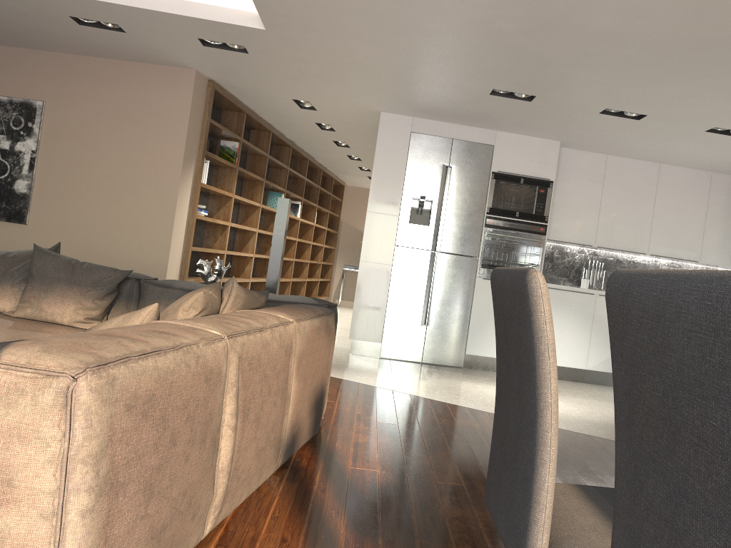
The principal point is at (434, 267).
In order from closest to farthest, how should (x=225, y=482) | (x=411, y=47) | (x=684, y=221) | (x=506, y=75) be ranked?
1. (x=225, y=482)
2. (x=411, y=47)
3. (x=506, y=75)
4. (x=684, y=221)

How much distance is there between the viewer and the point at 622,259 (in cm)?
729

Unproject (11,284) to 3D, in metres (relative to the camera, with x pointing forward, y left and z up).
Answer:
(3.21, 2.17, -0.08)

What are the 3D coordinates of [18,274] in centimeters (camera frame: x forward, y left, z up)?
(323, 214, -3)

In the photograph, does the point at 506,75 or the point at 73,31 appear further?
the point at 73,31

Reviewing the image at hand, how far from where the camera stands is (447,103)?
5.78 metres

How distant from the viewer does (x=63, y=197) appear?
5871 millimetres

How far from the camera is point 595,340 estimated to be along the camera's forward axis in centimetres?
665

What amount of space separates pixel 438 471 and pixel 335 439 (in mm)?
619

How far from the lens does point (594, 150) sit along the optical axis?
683 centimetres

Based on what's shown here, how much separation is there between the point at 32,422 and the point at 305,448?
6.46 feet

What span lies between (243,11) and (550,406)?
431 cm

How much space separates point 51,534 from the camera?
3.96ft

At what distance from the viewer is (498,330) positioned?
1351mm

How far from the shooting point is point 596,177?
6.91 m

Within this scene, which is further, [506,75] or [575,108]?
[575,108]

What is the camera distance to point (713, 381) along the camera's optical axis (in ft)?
1.61

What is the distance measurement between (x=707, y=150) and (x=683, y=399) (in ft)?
20.5

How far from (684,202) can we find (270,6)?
4.94 meters

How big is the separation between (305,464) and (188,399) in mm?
1316

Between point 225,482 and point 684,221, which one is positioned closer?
point 225,482

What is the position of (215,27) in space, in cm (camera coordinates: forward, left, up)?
(461, 160, 177)

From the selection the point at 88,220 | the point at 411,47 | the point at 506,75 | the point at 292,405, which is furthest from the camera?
the point at 88,220
